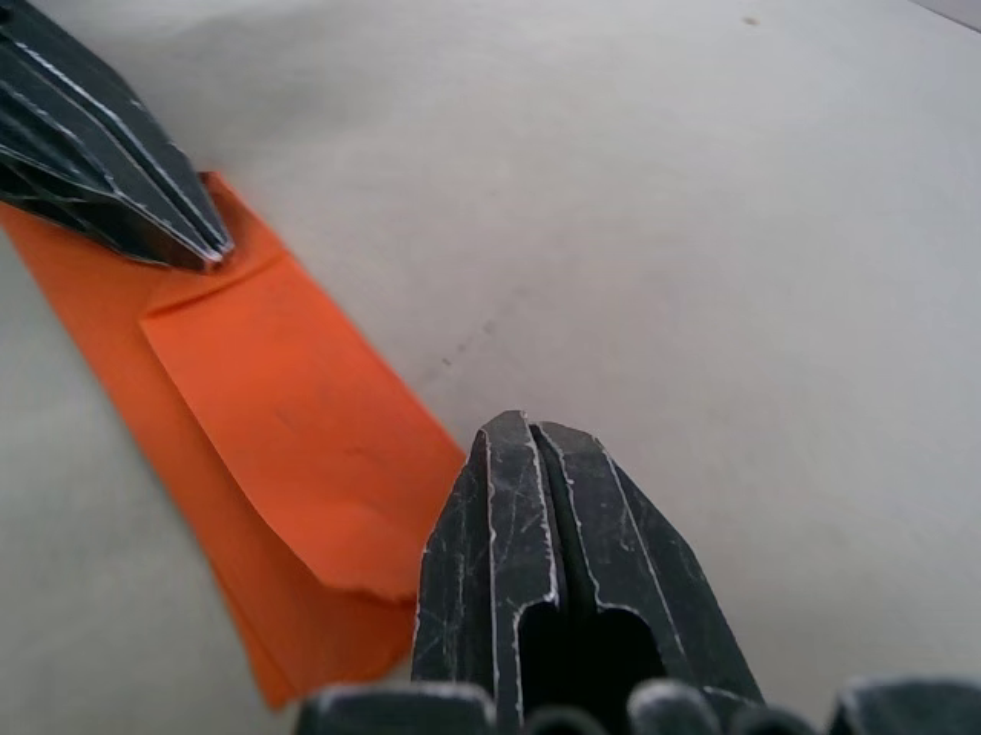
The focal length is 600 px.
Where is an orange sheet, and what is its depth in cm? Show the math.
Location: (304, 466)
Opposite edges: (151, 462), (365, 343)
Size in pixels = √((365 − 151)² + (462 − 343)²) = 245 px
Actual size ≈ 4.0 cm
Distance = focal length × actual size / size in pixels = 600 × 4.0 / 245 = 9.8 cm
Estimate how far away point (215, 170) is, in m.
0.132
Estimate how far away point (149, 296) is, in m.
0.112
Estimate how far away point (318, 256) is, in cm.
12.1
